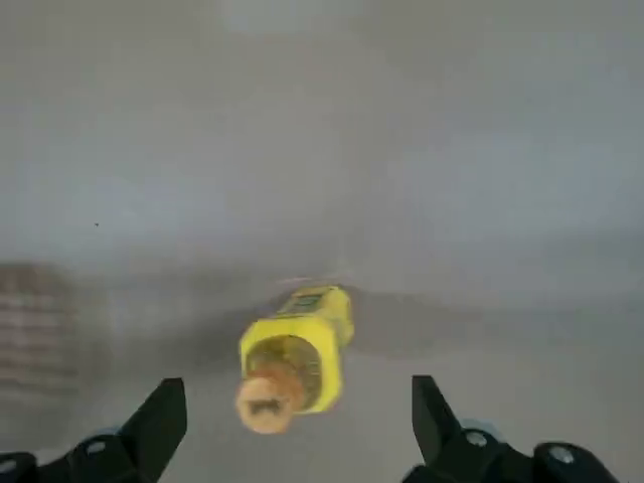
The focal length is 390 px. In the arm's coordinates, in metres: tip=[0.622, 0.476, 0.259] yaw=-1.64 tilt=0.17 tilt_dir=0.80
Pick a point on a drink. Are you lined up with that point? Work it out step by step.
Drink: at (297, 352)
Spot straight below the gripper: (326, 334)
Gap right in the picture: about -0.015 m
Gap up in the picture: about -0.007 m
Picture right, in the arm's axes = (cos(yaw), sin(yaw)) = (cos(-1.64), sin(-1.64)) = (-0.069, -0.998)
Picture up, in the arm's axes = (-sin(yaw), cos(yaw)) = (0.998, -0.069)
Move = gap right * picture right + gap up * picture up = -0.015 * (-0.069, -0.998) + (-0.007) * (0.998, -0.069) = (-0.006, 0.015) m
New position = tip + move = (0.622, 0.476) + (-0.006, 0.015) = (0.616, 0.491) m
Distance to move = sqrt((-0.006)^2 + 0.015^2) = 0.016 m
Lined up (within 0.02 m)? 0.016 < 0.02, so yes
